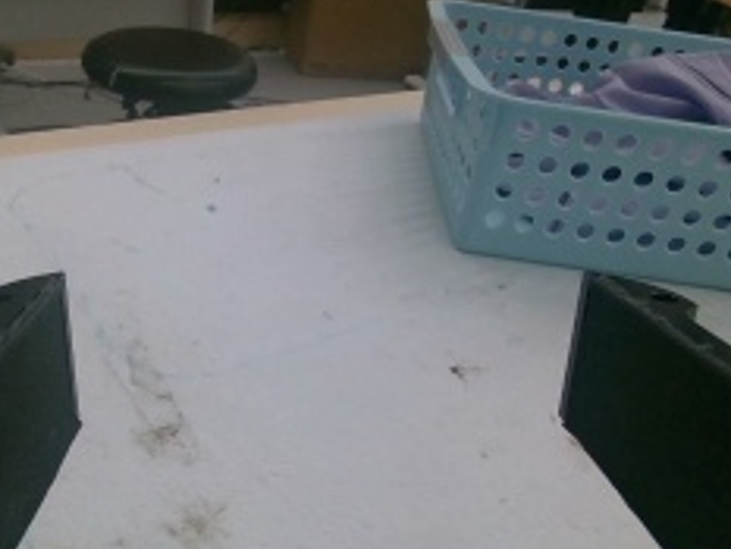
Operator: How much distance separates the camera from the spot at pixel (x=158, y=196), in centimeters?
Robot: The spot at pixel (x=158, y=196) sits about 35.2cm away.
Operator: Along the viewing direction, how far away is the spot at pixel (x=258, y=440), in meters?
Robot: Roughly 0.223m.
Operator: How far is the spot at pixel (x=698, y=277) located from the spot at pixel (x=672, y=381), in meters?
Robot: About 0.310m, straight-line.
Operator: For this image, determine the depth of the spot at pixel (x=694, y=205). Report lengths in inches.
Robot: That's 13.7in.
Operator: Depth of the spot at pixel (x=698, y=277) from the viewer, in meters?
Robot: 0.371m or so.
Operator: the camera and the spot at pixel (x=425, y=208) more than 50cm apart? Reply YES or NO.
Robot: NO.
